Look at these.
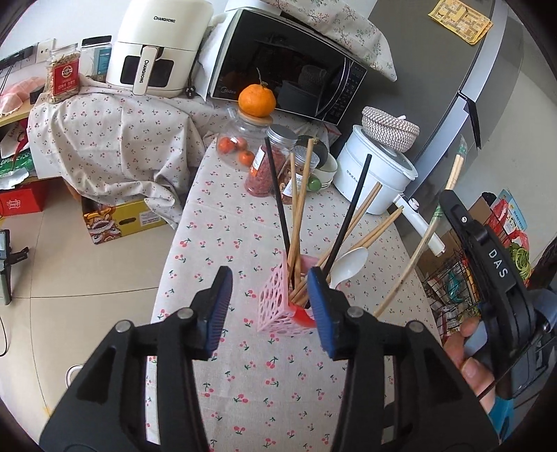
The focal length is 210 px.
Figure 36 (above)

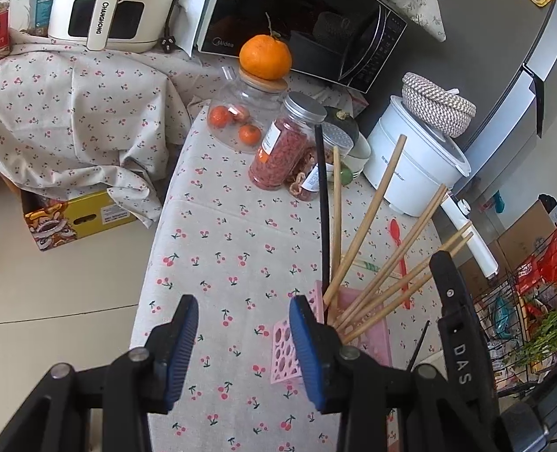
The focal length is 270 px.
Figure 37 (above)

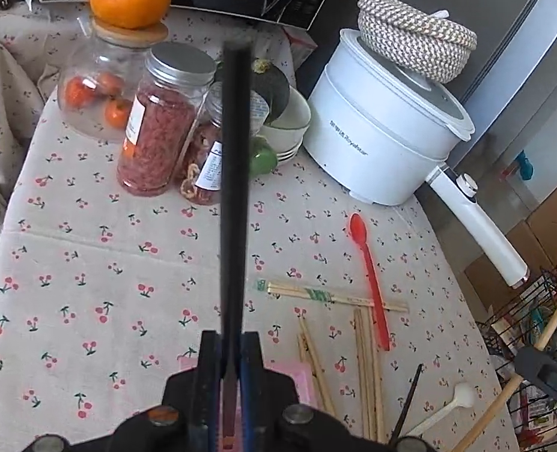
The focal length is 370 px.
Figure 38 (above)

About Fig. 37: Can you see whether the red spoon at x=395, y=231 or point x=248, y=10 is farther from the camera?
the red spoon at x=395, y=231
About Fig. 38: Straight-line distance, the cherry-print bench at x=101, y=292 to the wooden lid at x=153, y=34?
25.6 centimetres
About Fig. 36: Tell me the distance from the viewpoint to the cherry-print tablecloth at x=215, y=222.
35.8 centimetres
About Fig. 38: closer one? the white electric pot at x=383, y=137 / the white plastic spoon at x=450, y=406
the white plastic spoon
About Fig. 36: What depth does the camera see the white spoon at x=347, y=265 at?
22.2 centimetres
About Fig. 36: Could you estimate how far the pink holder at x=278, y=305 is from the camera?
21.2 centimetres
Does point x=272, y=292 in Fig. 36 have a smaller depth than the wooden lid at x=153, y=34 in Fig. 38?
yes
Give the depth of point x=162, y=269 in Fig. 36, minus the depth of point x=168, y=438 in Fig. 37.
40.3 centimetres
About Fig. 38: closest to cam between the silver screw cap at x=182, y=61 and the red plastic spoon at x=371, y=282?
the silver screw cap
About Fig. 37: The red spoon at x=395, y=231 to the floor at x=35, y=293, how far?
76.4 centimetres
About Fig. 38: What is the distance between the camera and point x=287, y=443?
7.6 centimetres
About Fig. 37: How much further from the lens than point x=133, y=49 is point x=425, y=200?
15.1 centimetres
